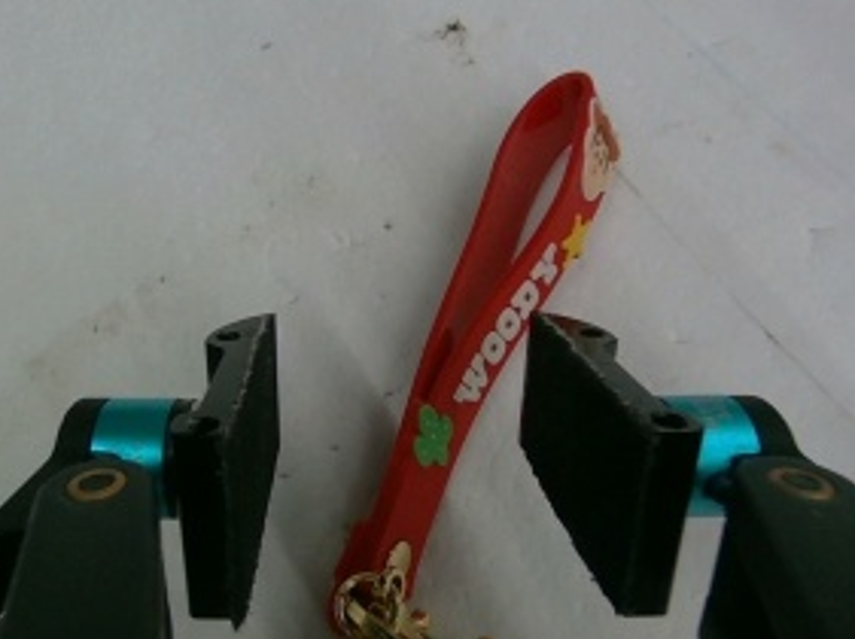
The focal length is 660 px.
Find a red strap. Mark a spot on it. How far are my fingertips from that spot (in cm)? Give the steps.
Where the fingertips would meet: pixel (386, 381), depth ≈ 11.2 cm
Red strap: pixel (503, 284), depth ≈ 11.6 cm
Forward = object depth - fingertip depth = 11.6 - 11.2 = 0.4 cm
Right of the fingertips ≈ 2.1 cm
Down from the fingertips ≈ -1.7 cm
Straight-line distance = √(forward² + right² + down²) = √(0.4² + 2.1² + (-1.7)²) = 2.7 cm
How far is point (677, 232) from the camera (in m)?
0.132
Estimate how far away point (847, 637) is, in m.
0.050
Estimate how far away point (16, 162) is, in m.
0.150
